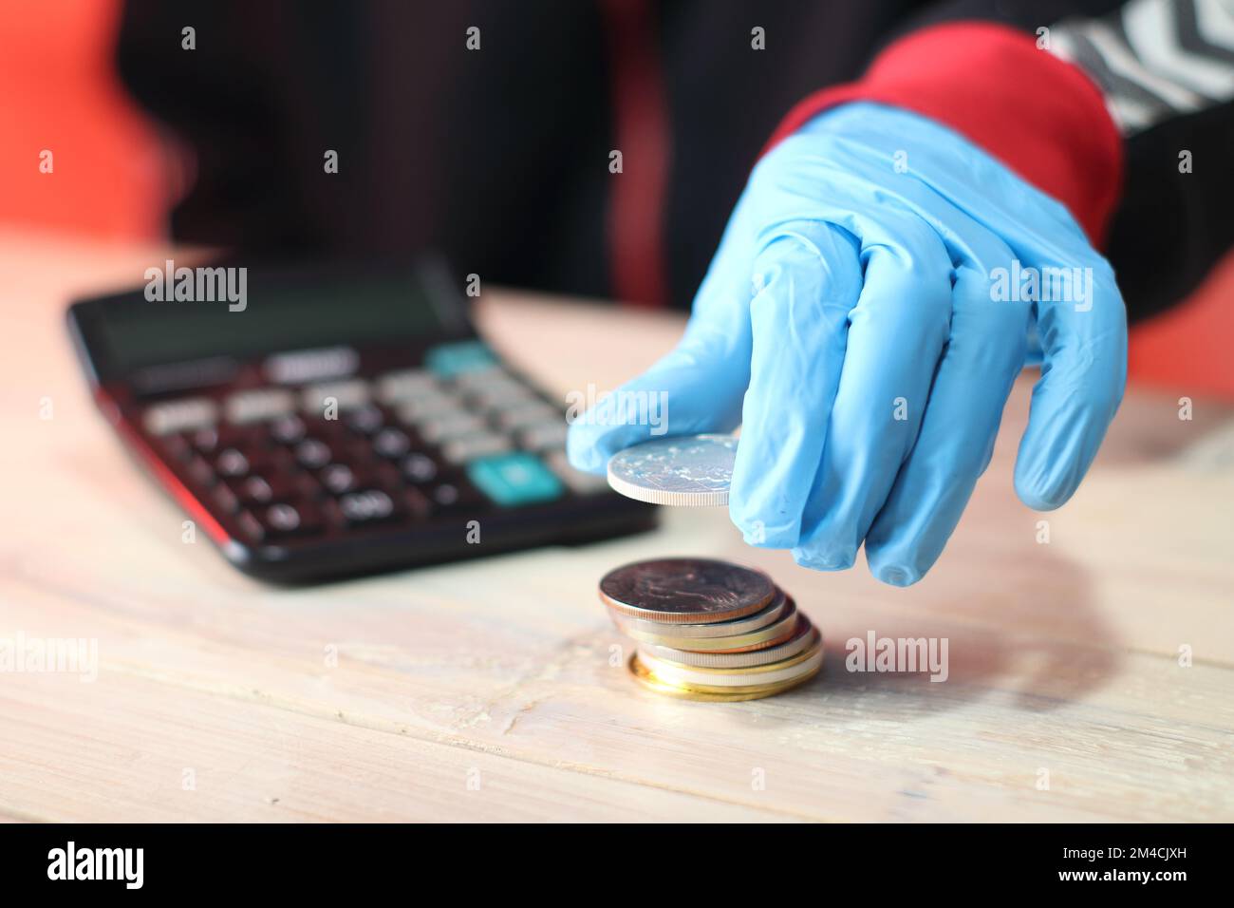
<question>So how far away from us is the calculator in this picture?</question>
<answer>520 mm</answer>
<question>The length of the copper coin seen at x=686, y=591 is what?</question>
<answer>38 mm</answer>
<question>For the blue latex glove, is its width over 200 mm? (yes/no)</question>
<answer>No</answer>
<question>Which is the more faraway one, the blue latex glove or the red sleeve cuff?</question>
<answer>The red sleeve cuff</answer>
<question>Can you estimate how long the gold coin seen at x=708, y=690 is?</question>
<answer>38 mm</answer>
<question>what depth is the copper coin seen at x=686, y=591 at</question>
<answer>420 mm</answer>
